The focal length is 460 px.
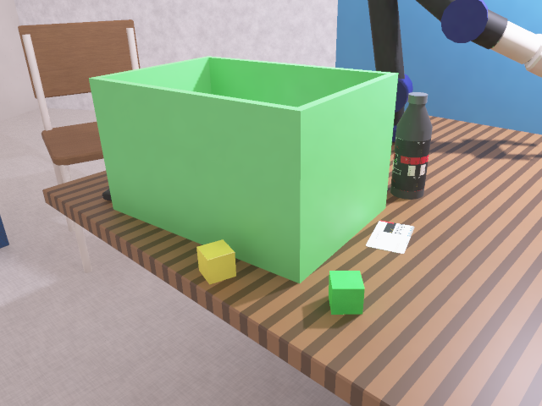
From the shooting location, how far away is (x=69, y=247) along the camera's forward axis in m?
1.91

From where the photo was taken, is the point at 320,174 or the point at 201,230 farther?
the point at 201,230

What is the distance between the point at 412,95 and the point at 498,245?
0.879 ft

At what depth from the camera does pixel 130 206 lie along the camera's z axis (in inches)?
29.53

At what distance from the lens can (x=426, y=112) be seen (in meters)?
0.75

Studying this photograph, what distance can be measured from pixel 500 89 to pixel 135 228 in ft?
3.08

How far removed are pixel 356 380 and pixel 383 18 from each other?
0.81 metres

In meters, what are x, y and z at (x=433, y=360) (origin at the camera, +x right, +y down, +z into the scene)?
(0.161, 0.157, 0.457)

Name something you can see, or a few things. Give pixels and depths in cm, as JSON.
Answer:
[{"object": "bottle", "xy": [412, 149], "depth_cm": 75.7}, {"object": "card", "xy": [390, 237], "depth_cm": 67.7}, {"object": "cube", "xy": [345, 293], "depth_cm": 51.1}, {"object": "block", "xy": [216, 261], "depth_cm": 57.2}]

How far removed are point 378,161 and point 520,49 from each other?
1.441 ft

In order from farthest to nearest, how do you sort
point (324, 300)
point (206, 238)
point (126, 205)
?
point (126, 205)
point (206, 238)
point (324, 300)

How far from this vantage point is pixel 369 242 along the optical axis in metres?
0.67

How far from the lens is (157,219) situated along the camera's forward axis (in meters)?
0.72

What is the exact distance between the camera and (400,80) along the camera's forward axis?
102.4 centimetres

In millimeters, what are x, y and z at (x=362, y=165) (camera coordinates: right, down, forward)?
(128, -53, 646)

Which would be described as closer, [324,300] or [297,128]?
[297,128]

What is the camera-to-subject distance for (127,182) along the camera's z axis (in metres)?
0.73

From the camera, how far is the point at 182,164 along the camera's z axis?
0.63 meters
